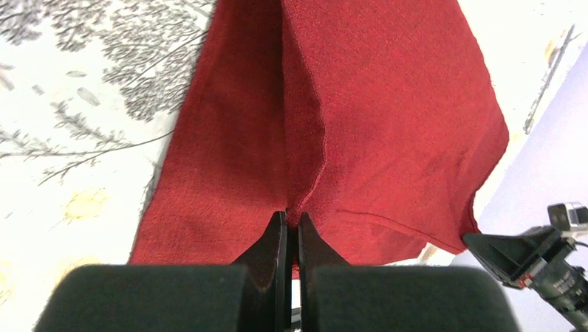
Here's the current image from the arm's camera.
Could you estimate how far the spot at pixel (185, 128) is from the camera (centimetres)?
The spot at pixel (185, 128) is at a depth of 16.5 centimetres.
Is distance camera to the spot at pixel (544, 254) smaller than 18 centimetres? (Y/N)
N.
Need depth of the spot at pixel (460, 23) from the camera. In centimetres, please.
The depth of the spot at pixel (460, 23) is 28.8 centimetres.
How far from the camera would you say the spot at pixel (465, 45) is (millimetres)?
Measured from the camera, the spot at pixel (465, 45) is 310 millimetres away.
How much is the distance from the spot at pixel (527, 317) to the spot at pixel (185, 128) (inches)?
The spot at pixel (527, 317) and the spot at pixel (185, 128) sit about 35.0 inches from each other.
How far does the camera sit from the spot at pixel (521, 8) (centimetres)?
The camera sees the spot at pixel (521, 8) at a depth of 38.0 centimetres.
